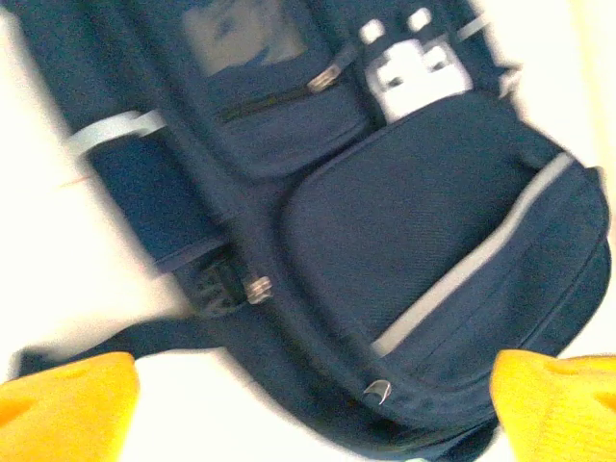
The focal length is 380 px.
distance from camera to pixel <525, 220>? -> Pixel <525, 220> sits 28 cm from the camera.
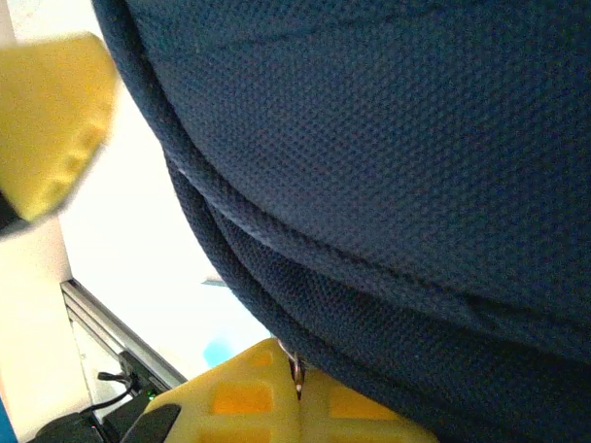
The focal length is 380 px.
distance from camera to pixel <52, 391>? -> Pixel <52, 391> sits 68 cm from the camera.
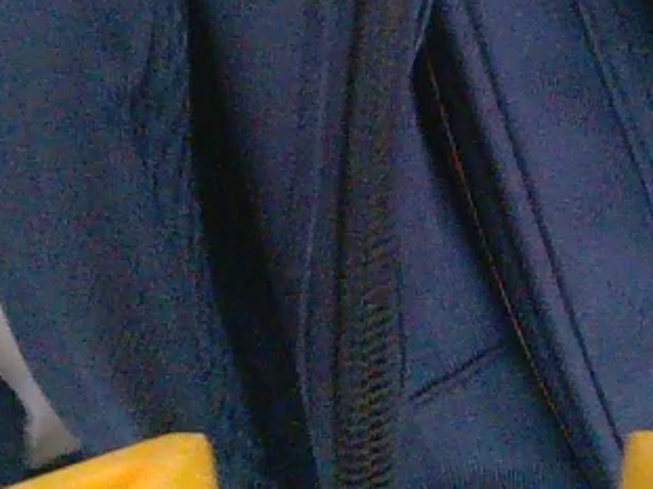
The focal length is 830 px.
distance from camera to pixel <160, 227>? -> Pixel <160, 227> sits 10 cm from the camera.
